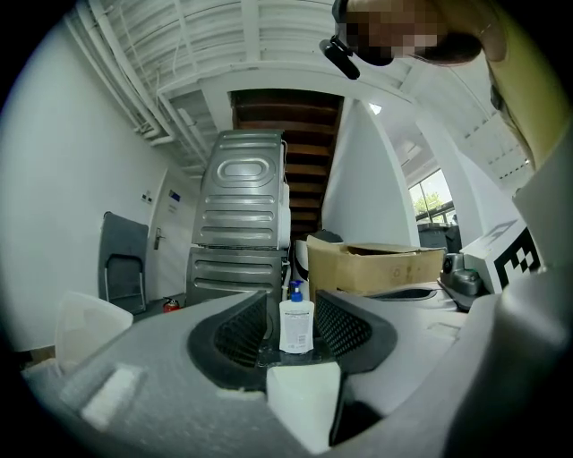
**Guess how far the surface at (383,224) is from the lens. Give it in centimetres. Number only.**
91.9

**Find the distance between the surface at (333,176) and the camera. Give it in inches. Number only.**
71.5

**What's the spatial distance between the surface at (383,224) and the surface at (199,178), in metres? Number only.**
3.067

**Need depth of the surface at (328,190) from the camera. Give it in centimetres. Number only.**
195.3

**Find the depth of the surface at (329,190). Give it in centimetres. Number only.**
196.0

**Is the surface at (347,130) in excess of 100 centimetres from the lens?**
yes

